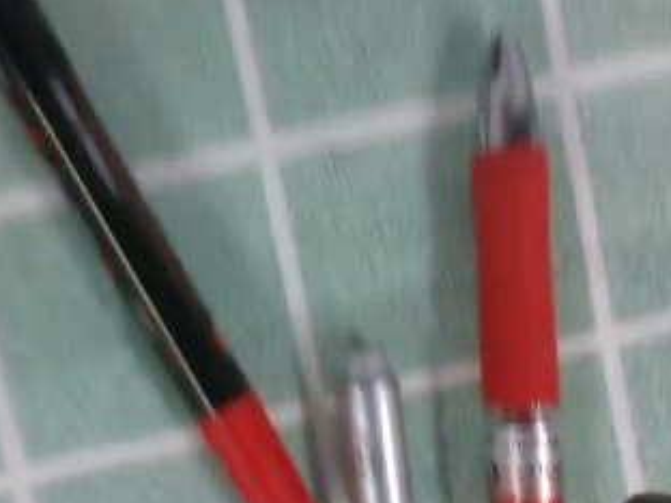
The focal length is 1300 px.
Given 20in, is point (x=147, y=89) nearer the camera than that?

Yes

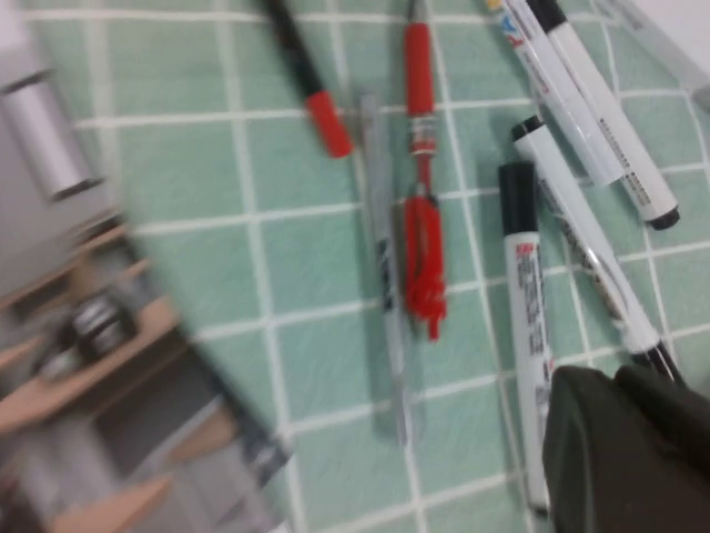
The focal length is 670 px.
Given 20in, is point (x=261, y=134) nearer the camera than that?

Yes

